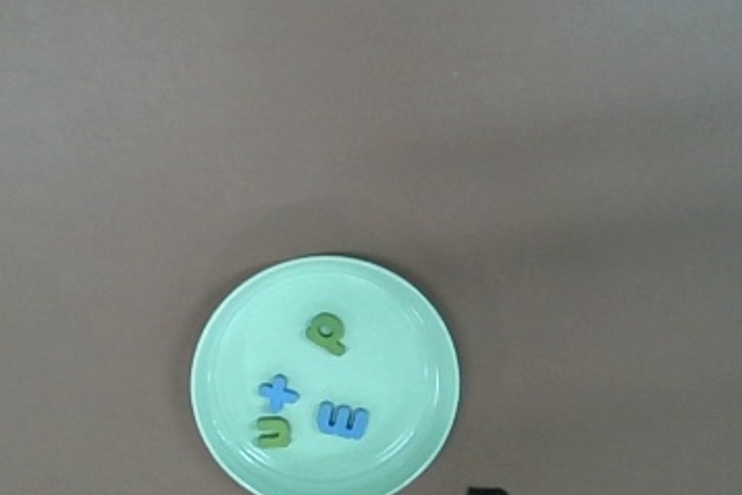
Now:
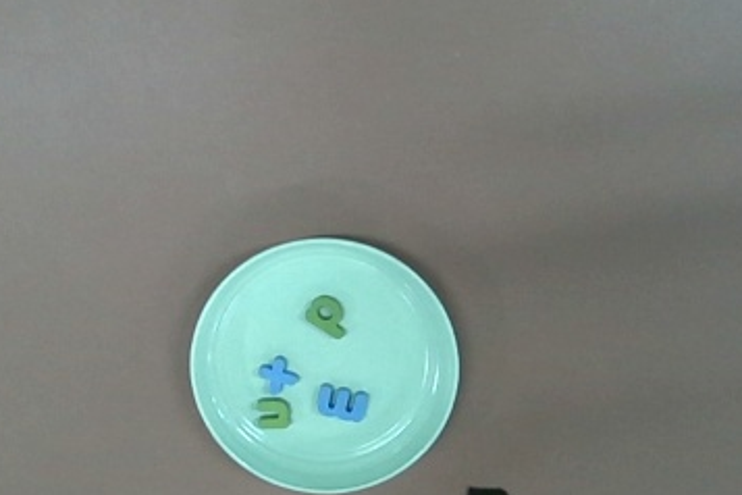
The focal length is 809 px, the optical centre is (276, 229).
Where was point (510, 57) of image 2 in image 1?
[506, 77]
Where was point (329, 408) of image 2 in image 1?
[329, 426]
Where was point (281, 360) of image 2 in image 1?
[281, 379]
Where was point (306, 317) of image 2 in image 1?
[307, 334]
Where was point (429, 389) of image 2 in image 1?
[428, 405]
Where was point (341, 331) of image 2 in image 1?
[342, 348]
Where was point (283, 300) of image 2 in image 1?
[284, 318]
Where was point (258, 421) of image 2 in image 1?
[258, 440]
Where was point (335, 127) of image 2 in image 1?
[336, 146]
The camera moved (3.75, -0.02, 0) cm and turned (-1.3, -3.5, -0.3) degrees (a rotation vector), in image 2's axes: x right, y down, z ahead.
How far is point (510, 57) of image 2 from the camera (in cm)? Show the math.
In image 1: (506, 77)
Lens distortion: small
With the camera's turn undone = (506, 77) rotated by (1.3, 3.5, 0.3) degrees = (562, 56)
Parallax in x = 562 - 510 = 52 px
Pixels from centre = 562 - 276 = 286 px
Depth = (focal length × move right - pixels from centre × move ahead) / parallax = (809 × 3.75 - 286 × 0) / 52 = (3033.75 - 0) / 52 = 3033.75 / 52 = 58.3 cm
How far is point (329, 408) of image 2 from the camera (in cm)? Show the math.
In image 1: (329, 426)
Lens distortion: small
With the camera's turn undone = (329, 426) rotated by (1.3, 3.5, 0.3) degrees = (377, 408)
Parallax in x = 377 - 329 = 48 px
Pixels from centre = 377 - 276 = 101 px
Depth = (focal length × move right - pixels from centre × move ahead) / parallax = (809 × 3.75 - 101 × 0) / 48 = (3033.75 - 0) / 48 = 3033.75 / 48 = 63.2 cm
